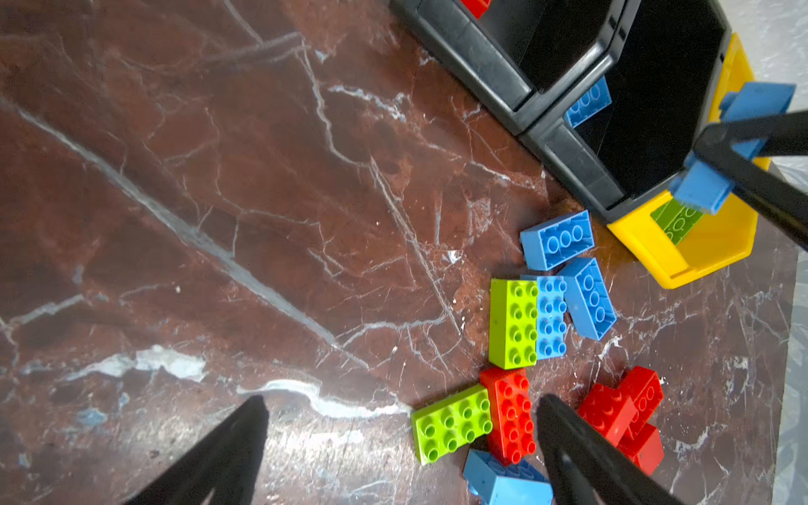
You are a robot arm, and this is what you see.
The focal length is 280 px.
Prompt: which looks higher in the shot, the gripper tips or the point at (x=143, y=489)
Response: the gripper tips

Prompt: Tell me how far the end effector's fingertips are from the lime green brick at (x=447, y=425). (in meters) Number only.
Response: 0.131

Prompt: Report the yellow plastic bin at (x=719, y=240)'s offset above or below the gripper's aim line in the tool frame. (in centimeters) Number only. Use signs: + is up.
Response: -2.8

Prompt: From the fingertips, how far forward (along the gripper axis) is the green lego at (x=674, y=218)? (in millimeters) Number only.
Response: 206

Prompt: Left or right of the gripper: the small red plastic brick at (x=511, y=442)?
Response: right

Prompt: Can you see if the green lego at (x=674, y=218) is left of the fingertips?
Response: no

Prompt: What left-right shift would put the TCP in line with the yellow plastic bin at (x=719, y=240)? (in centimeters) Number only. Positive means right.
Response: 31.0

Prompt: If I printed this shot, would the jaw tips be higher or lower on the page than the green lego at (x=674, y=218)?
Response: lower

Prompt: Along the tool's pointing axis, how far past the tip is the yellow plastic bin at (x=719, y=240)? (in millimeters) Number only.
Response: 187

